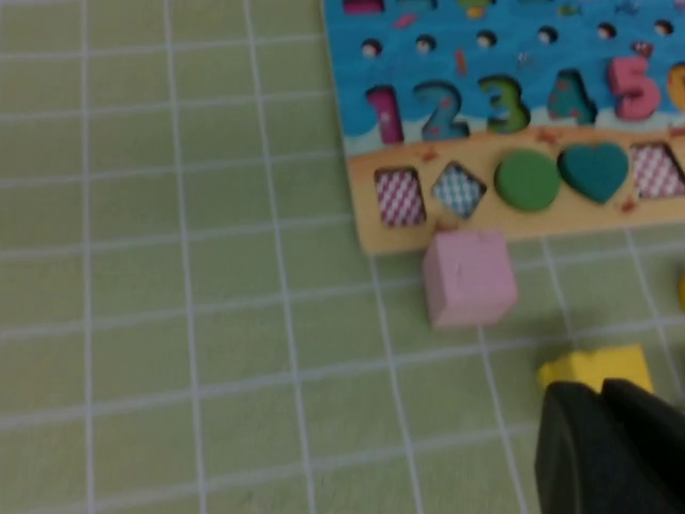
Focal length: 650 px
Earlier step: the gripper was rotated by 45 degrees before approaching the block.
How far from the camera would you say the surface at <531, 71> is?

43.0 cm

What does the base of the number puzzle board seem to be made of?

It seems to be made of light-coloured wood.

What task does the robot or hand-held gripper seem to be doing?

It seems to be picking up or moving coloured blocks near a puzzle board.

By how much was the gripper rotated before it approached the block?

45 degrees

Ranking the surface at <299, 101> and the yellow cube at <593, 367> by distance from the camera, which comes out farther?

The surface at <299, 101>

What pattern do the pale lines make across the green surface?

They cross each other to form a grid of squares.

